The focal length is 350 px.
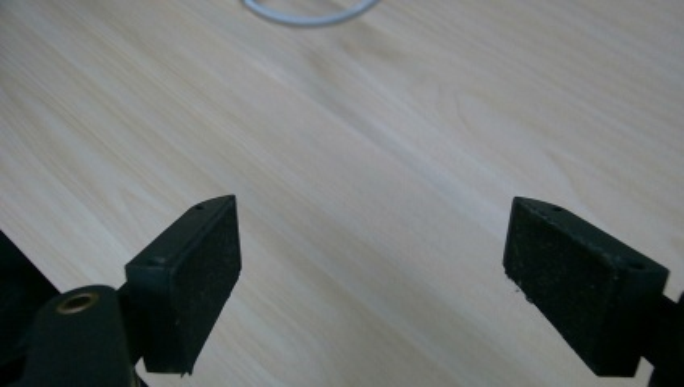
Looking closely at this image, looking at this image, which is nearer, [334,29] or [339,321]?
[339,321]

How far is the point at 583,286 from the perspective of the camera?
0.072m

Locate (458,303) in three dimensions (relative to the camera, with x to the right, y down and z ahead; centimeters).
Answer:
(6.8, 6.4, 20.1)

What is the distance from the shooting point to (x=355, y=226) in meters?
0.216

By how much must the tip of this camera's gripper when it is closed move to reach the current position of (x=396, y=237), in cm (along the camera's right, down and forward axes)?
(2.4, 2.1, 10.1)

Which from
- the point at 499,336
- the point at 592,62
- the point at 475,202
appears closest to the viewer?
the point at 499,336

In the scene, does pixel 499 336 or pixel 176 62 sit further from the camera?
pixel 176 62

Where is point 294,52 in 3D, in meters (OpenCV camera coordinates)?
(-0.034, -0.103, 0.255)

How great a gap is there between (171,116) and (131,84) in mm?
43

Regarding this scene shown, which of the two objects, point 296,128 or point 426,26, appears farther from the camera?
point 426,26

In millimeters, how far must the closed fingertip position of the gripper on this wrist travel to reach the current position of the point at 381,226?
105

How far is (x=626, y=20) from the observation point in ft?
0.845

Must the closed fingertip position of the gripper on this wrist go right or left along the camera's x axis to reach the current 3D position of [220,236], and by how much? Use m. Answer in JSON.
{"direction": "left", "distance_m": 0.038}

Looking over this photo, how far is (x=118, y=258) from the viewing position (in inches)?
8.38

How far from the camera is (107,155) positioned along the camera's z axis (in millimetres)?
234

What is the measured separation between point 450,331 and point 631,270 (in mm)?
148

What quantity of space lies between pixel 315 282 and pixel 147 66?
7.80 inches

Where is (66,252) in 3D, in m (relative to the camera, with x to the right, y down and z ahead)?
(-0.170, 0.037, 0.215)

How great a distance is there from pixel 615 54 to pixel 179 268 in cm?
31.4

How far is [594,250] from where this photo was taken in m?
0.069

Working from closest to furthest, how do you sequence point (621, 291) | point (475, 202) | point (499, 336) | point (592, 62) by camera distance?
point (621, 291)
point (499, 336)
point (475, 202)
point (592, 62)

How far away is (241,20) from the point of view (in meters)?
0.265

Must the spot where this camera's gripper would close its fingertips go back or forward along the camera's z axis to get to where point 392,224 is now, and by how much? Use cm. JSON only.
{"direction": "forward", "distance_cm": 10.3}

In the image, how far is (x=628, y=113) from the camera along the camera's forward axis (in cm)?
23.6

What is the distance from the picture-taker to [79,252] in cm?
21.5

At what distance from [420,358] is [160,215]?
178mm

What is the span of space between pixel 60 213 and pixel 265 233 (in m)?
0.134
